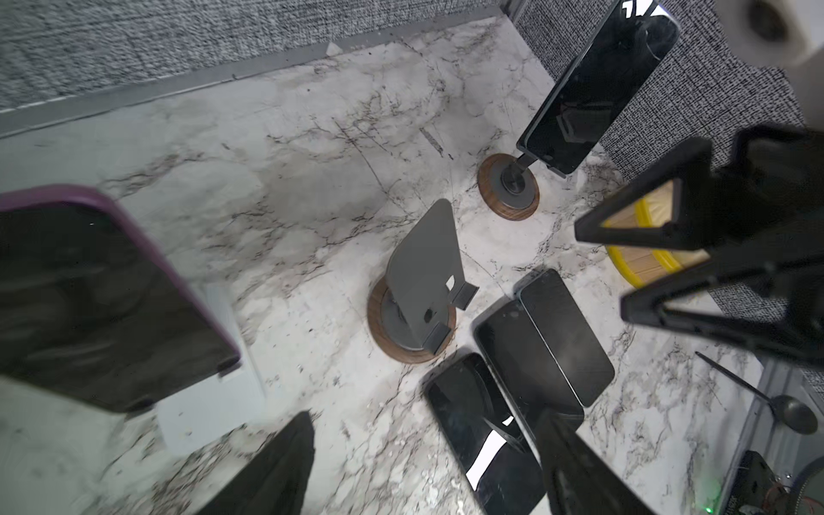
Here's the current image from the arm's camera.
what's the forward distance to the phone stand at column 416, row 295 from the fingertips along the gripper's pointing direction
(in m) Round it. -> 0.10 meters.
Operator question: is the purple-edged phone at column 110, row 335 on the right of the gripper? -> No.
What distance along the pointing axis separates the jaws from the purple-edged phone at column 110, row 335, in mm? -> 46 millimeters.
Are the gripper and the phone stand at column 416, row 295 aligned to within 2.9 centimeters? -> Yes.
